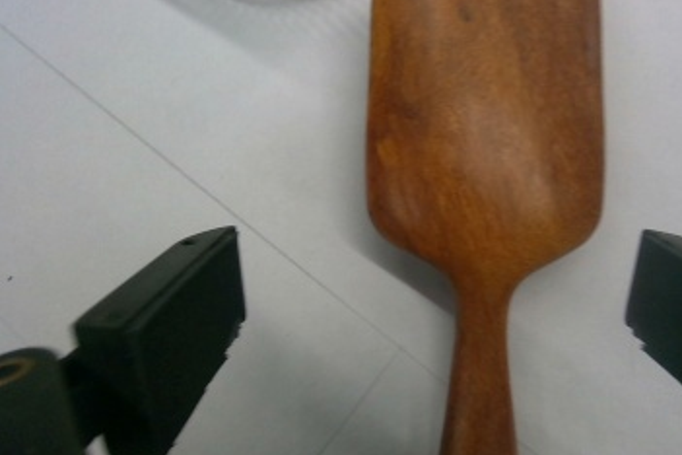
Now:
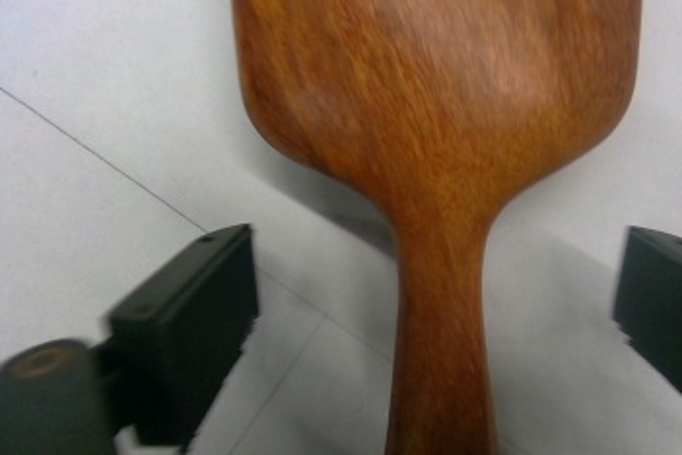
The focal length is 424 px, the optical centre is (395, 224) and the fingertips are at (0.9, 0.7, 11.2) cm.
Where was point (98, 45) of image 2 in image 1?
[261, 162]
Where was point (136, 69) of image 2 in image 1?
[284, 177]
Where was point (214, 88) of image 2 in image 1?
[333, 192]
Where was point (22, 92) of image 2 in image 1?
[213, 190]
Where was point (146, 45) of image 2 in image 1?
[292, 163]
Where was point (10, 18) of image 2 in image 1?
[209, 143]
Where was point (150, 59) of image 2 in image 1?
[293, 172]
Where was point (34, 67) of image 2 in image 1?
[221, 173]
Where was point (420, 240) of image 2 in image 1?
[471, 298]
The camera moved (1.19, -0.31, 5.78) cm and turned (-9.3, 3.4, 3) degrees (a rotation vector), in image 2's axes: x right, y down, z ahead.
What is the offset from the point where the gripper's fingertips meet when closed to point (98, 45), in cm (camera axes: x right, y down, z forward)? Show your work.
Match in image 1: (261, 162)
Lens distortion: small
With the camera's turn undone = (261, 162) rotated by (9.3, -3.4, -3) degrees = (222, 96)
Shift in x = 222 − 98 = 124 px
Pixels from centre = 222 − 395 = -173 px
Depth = (focal length × move right − pixels from centre × move ahead) / shift = (424 × 1.19 − (-173) × 5.78) / 124 = (504.56 − (-999.94)) / 124 = 1504.5 / 124 = 12.1 cm
Right of the camera ≈ -8.6 cm
Down from the camera ≈ -5.2 cm
Offset = (right, down, depth) − fingertips = (-8.6, -5.2, 12.1) − (0.9, 0.7, 11.2) = (-9.5, -5.9, 0.9) cm
Is that point where the fingertips would close? no
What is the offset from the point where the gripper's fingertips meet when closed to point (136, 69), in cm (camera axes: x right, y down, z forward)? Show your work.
Match in image 1: (284, 177)
Lens distortion: small
With the camera's turn undone = (284, 177) rotated by (9.3, -3.4, -3) degrees = (248, 111)
Shift in x = 248 − 136 = 112 px
Pixels from centre = 248 − 395 = -147 px
Depth = (focal length × move right − pixels from centre × move ahead) / shift = (424 × 1.19 − (-147) × 5.78) / 112 = (504.56 − (-849.66)) / 112 = 1354.22 / 112 = 12.1 cm
Right of the camera = (x − centre x) × depth / focal length = (136 − 395) × 12.1 / 424 = -7.4 cm
Down from the camera = (y − centre y) × depth / focal length = (69 − 224) × 12.1 / 424 = -4.4 cm
Offset = (right, down, depth) − fingertips = (-7.4, -4.4, 12.1) − (0.9, 0.7, 11.2) = (-8.3, -5.1, 0.9) cm
Is that point where the fingertips would close? no
